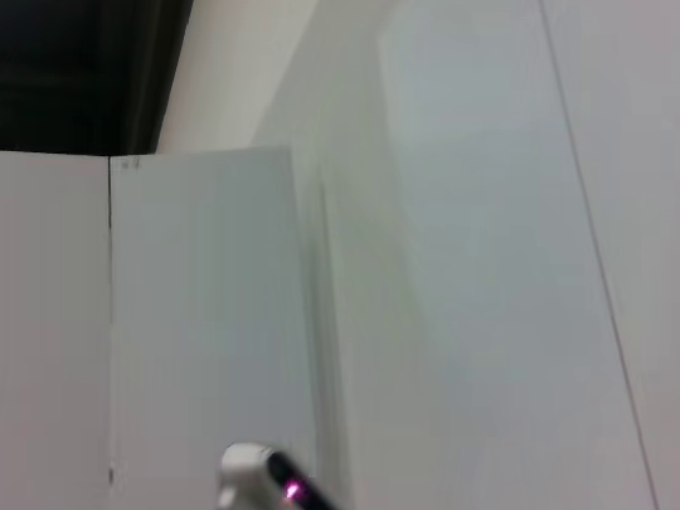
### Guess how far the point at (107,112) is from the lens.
Close to 465.4 cm.

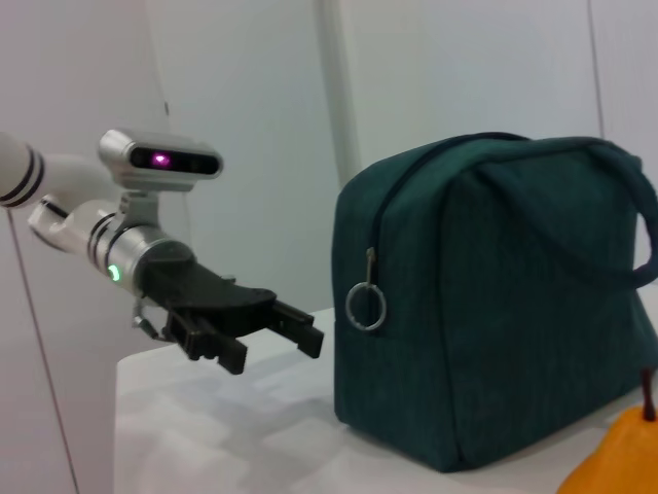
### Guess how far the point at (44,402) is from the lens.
Close to 138.0 cm.

